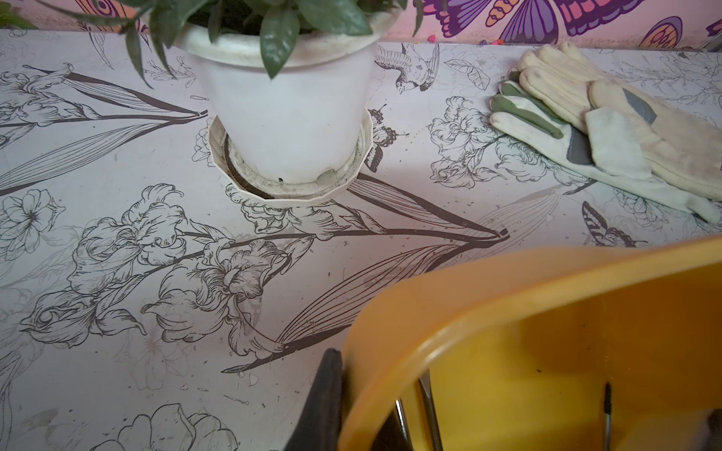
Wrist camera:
the depth at pixel x=99, y=308? Roughly is fine.
The estimated depth of pixel x=99, y=308 from the camera is 0.20 m.
the depth at pixel x=324, y=129? Roughly is fine.
The estimated depth of pixel x=324, y=129 from the camera is 0.19 m.
the depth at pixel x=341, y=426? Roughly is fine.
The estimated depth of pixel x=341, y=426 from the camera is 0.06 m.
the depth at pixel x=425, y=66? Roughly is fine.
The estimated depth of pixel x=425, y=66 from the camera is 0.35 m.
the depth at pixel x=167, y=429? Roughly is fine.
The estimated depth of pixel x=167, y=429 from the camera is 0.17 m.
the depth at pixel x=489, y=255? Roughly is fine.
The estimated depth of pixel x=489, y=255 from the camera is 0.24 m.
If I'm looking through this camera, how far away is pixel x=614, y=58? Roughly is fine.
Pixel x=614, y=58 lies at roughly 0.38 m from the camera.
